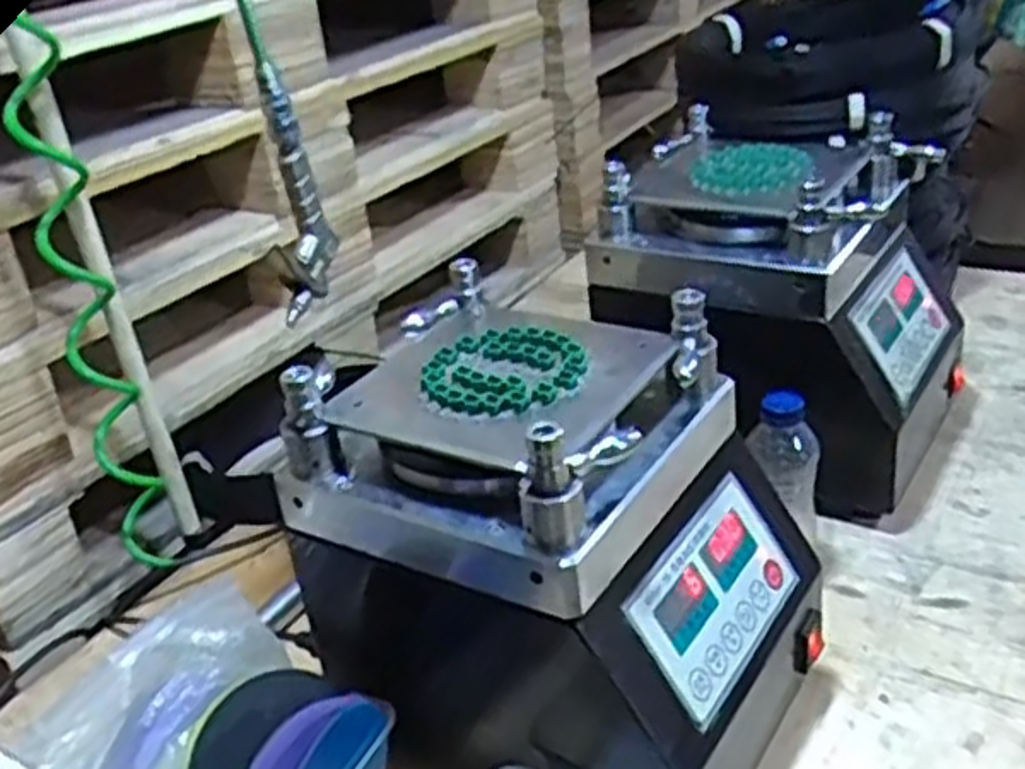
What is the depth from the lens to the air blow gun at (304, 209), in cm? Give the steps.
Edges: (266, 59), (299, 319)
Real size across the view ≈ 18.8 cm
Size in the image = √((299 - 266)² + (319 - 59)²) = 262 px
Focal length ≈ 1060 px
Depth = focal length · real size / size in the image = 1060 · 18.8 / 262 = 76.1 cm
